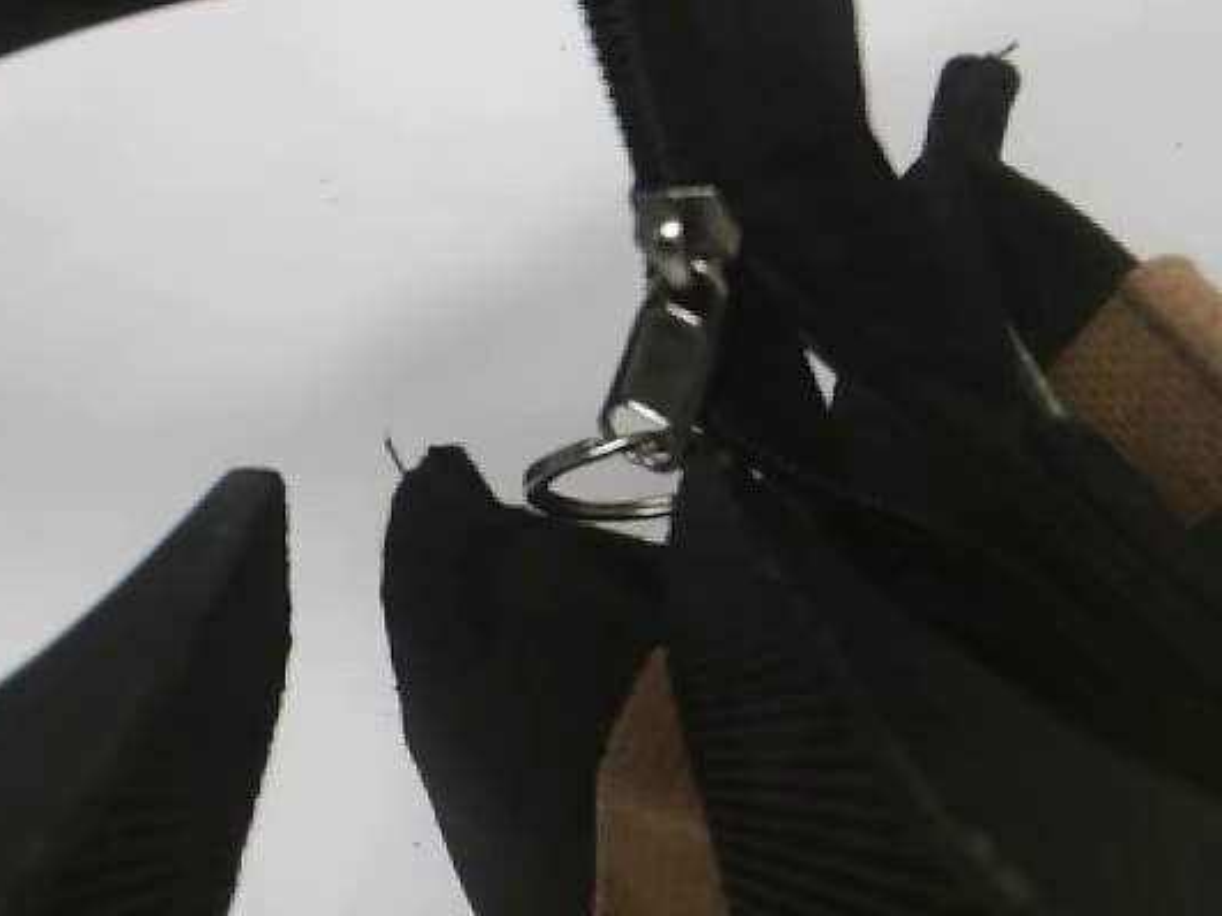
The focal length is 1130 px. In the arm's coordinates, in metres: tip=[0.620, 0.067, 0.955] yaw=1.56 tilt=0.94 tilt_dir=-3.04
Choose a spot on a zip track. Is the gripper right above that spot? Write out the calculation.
Zip track: pixel (613, 19)
Going straight down, the gripper lands at: (507, 616)
Error right in the image ≈ 0.019 m
Error up in the image ≈ 0.036 m
Image right, in the arm's axes = (cos(yaw), sin(yaw)) = (cos(1.56), sin(1.56)) = (0.011, 1.000)
Image up, in the arm's axes = (-sin(yaw), cos(yaw)) = (-1.000, 0.011)
Move = error right * image right + error up * image up = 0.019 * (0.011, 1.000) + 0.036 * (-1.000, 0.011) = (-0.036, 0.019) m
New position = tip + move = (0.620, 0.067) + (-0.036, 0.019) = (0.584, 0.086) m
Distance to move = sqrt((-0.036)^2 + 0.019^2) = 0.041 m
Lined up (within 0.02 m)? 0.041 >= 0.02, so no
